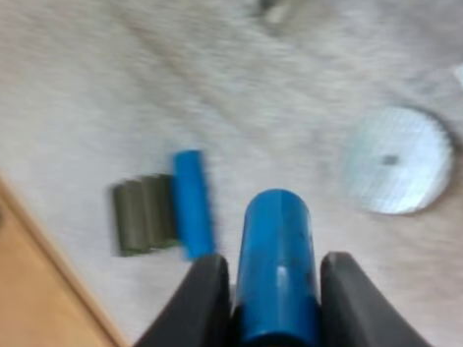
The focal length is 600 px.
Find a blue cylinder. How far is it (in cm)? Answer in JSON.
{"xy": [193, 216], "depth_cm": 34.4}
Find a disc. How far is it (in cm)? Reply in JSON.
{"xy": [398, 152], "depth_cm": 27.3}
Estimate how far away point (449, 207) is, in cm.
28.4
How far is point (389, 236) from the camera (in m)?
0.297
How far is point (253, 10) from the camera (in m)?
0.362
